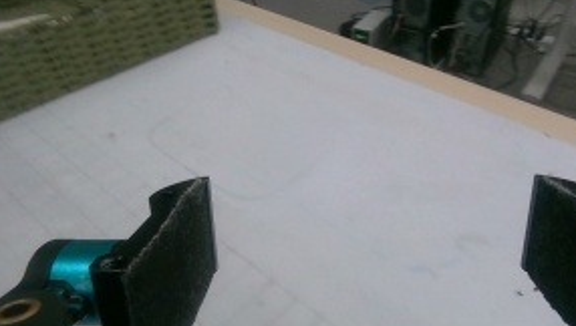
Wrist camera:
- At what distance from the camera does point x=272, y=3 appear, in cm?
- About 241.6 centimeters.
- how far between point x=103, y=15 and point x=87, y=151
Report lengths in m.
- About 0.152 meters, straight-line.
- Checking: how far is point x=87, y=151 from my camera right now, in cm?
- It's roughly 38.2 centimeters from the lens.
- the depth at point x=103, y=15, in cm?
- It's roughly 45.0 centimeters from the lens.
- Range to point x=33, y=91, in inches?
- 17.1 inches, roughly.
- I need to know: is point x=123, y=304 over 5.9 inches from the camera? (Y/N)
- N
